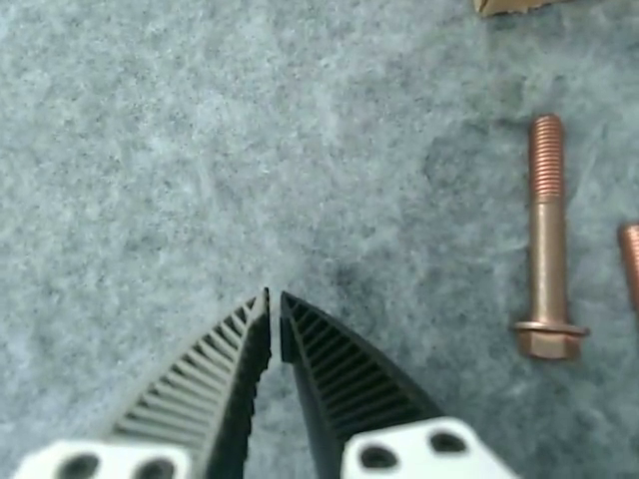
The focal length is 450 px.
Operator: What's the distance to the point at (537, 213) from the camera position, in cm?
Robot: 13.5 centimetres, roughly.
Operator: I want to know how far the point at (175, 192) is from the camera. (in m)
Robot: Roughly 0.153 metres.
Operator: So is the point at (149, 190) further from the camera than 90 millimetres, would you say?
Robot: Yes.
